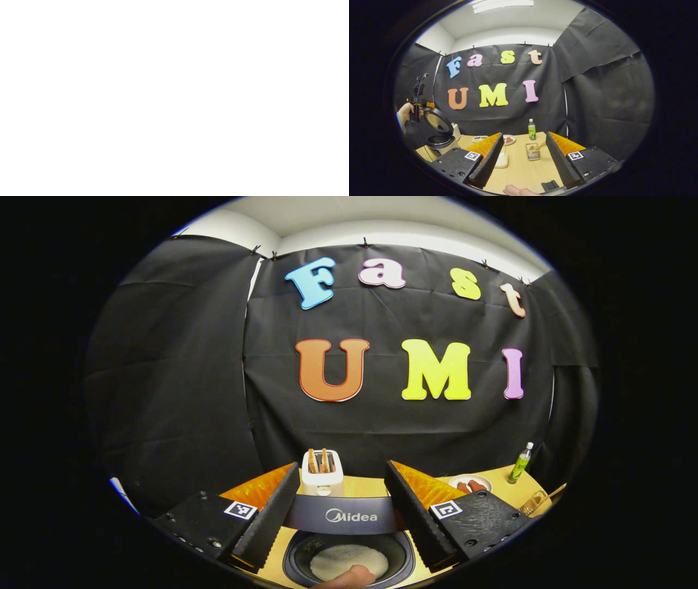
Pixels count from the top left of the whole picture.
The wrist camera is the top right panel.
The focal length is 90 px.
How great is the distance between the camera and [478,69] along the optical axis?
98.3 centimetres

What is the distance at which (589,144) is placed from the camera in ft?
1.865

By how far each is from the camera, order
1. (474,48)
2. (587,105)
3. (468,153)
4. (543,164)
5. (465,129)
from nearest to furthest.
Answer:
(468,153) < (543,164) < (587,105) < (465,129) < (474,48)

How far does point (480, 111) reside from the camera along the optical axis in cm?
96.0

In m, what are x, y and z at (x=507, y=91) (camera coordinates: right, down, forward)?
(-0.197, -0.119, 1.057)

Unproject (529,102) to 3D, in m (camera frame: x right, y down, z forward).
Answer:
(0.067, 0.027, 1.055)

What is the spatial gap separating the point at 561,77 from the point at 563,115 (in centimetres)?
56.9

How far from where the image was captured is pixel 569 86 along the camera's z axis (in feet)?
3.056

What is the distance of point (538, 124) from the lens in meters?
1.043

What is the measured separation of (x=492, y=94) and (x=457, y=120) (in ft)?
2.040

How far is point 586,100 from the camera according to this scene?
0.661m

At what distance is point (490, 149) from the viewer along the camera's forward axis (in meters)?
0.088

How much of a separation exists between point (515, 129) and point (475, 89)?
0.753m

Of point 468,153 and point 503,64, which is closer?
point 468,153

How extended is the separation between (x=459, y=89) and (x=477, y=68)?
38.2cm

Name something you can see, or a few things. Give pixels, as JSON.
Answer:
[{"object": "clear chopstick holder", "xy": [533, 151]}]

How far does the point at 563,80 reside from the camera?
3.366ft

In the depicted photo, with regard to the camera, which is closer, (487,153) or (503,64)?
(487,153)
